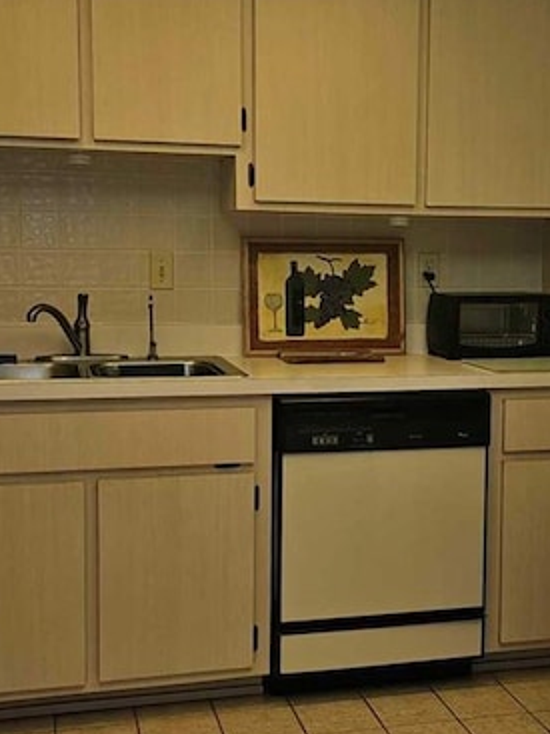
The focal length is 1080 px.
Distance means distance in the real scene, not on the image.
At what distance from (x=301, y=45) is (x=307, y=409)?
115 cm

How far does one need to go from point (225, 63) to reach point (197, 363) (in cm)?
94

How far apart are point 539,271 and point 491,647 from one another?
1.40 meters

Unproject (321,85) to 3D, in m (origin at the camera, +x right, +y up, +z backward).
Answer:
(0.15, 0.89, -3.39)

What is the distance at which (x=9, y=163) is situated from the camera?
3.52 meters

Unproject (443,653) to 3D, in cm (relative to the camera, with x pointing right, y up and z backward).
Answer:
(52, -88, -332)

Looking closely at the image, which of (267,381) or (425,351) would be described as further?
(425,351)

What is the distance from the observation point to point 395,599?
3.25 m

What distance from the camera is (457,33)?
346 centimetres

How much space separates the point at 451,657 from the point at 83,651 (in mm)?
1107

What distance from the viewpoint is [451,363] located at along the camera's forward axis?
3.56 meters

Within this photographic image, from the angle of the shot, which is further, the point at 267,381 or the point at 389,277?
the point at 389,277

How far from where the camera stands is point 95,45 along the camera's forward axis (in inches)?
128

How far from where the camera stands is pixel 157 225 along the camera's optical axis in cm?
364

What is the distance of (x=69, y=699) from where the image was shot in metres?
3.15

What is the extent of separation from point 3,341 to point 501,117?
5.83ft

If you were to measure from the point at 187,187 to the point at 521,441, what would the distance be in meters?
1.39

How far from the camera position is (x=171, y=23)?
129 inches

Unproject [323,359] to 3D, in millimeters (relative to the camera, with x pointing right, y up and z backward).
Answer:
(164, 28, -3609)

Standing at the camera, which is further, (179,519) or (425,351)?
(425,351)

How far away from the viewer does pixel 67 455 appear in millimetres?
3018
